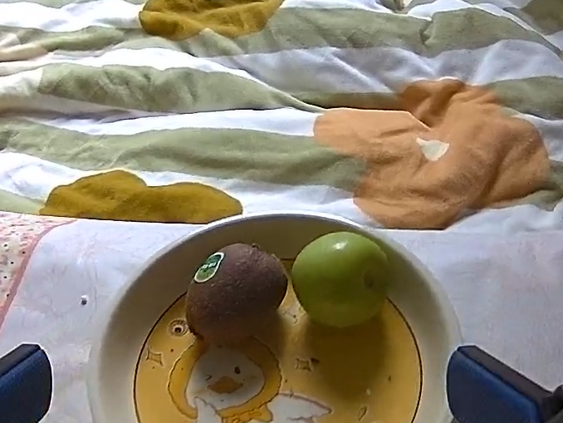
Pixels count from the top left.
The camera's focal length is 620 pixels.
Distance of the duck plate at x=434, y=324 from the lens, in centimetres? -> It's about 32cm away.
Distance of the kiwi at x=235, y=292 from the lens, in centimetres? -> It's about 33cm away.
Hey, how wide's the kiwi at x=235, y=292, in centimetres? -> About 5cm across.
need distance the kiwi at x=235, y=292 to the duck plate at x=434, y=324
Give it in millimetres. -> Roughly 110mm.
